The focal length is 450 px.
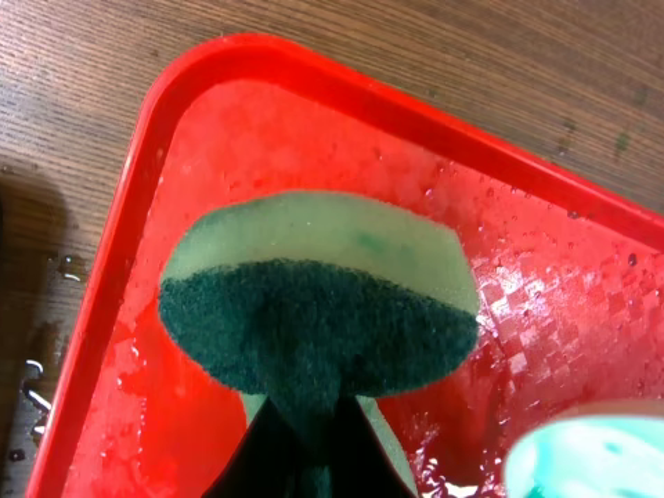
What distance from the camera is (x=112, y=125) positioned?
0.18m

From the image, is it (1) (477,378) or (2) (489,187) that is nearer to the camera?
(2) (489,187)

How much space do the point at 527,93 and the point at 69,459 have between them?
28.6 centimetres

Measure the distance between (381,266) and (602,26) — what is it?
24.5 centimetres

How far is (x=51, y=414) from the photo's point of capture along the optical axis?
0.18m

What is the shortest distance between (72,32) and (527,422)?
0.31 meters

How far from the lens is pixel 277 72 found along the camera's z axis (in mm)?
189

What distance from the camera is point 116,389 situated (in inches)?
7.86

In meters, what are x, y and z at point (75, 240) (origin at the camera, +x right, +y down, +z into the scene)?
(-0.109, -0.004, 0.186)

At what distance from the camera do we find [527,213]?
246 mm

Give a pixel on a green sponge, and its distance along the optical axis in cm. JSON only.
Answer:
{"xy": [320, 296], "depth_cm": 7.5}

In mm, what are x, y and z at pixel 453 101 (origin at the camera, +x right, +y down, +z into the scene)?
(60, -73, 225)

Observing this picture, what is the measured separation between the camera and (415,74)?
0.22 meters

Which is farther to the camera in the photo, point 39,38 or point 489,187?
point 489,187

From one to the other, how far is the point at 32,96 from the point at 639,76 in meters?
0.30

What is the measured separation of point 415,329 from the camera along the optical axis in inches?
3.12

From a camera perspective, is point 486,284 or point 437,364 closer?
point 437,364

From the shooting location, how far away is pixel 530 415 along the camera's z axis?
27.4cm
